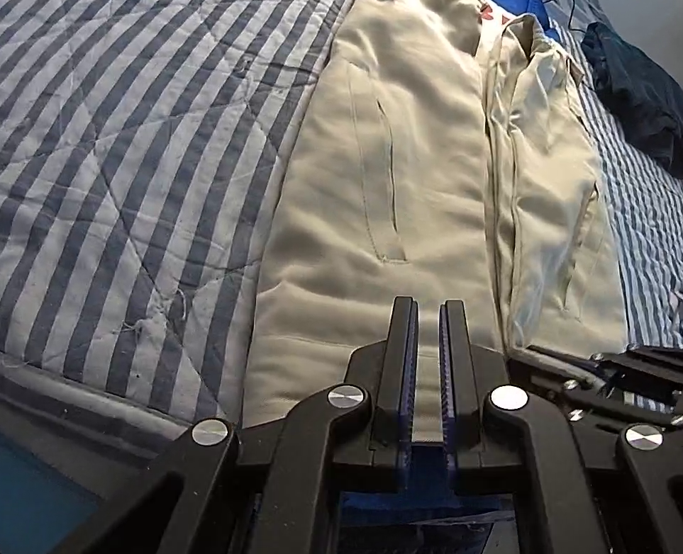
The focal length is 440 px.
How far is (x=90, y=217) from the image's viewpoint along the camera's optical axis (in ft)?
0.643

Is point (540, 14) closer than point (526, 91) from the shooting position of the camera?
No

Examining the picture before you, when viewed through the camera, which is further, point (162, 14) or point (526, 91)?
point (526, 91)

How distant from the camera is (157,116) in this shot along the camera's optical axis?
229 millimetres

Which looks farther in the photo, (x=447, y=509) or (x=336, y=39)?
(x=336, y=39)

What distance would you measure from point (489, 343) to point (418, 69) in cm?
21.4

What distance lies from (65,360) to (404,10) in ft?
1.206

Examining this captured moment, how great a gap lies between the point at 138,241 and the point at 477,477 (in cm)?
19.2

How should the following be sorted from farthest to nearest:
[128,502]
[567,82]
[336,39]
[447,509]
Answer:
[567,82] → [336,39] → [447,509] → [128,502]

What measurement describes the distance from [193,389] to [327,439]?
13.9cm

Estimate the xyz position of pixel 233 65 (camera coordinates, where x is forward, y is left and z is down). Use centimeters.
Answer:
(26.6, 7.7, -13.7)

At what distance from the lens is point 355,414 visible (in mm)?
78

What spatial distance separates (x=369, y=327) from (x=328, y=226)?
0.059 metres

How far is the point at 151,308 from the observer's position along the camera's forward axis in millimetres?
198

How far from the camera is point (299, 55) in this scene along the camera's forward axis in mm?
298

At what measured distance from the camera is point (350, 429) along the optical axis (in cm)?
7.6

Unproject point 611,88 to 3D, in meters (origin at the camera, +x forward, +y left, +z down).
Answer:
(0.534, -0.406, -0.282)

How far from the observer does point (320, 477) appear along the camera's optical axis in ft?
0.206

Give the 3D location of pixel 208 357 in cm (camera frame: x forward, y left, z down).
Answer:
(20.0, 6.4, 3.9)

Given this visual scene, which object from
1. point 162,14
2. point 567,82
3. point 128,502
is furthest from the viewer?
point 567,82

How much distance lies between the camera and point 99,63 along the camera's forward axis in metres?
0.221

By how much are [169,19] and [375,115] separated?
0.165 metres

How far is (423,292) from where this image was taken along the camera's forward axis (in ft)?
0.794
